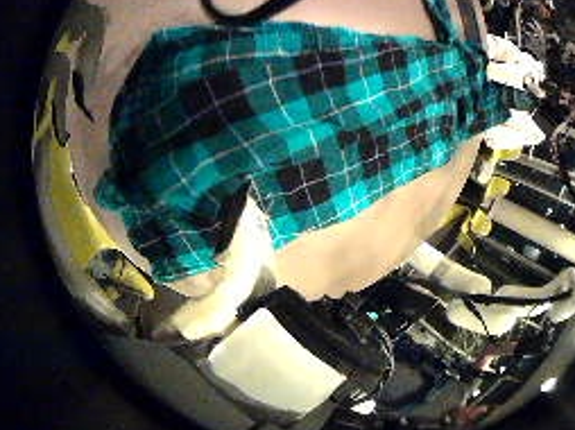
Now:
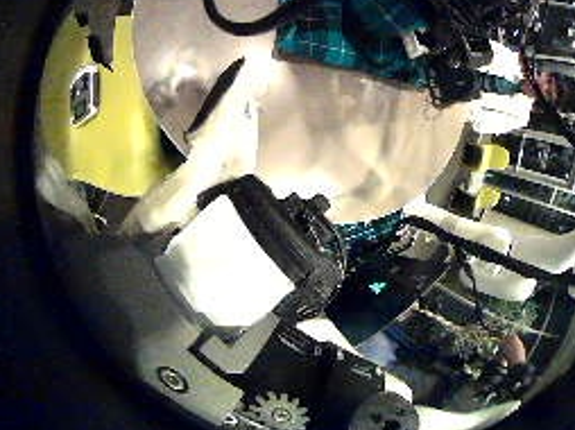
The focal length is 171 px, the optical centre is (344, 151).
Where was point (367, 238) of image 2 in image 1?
hidden
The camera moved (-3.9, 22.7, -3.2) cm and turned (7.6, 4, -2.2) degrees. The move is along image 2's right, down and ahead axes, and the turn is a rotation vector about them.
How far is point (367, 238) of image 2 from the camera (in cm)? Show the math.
Match in image 1: hidden, so can't triangulate
Depth ≈ 43.5 cm
